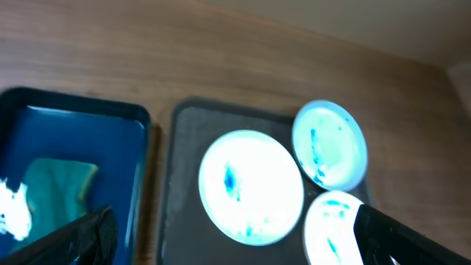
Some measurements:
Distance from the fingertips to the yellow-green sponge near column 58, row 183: 287 mm.
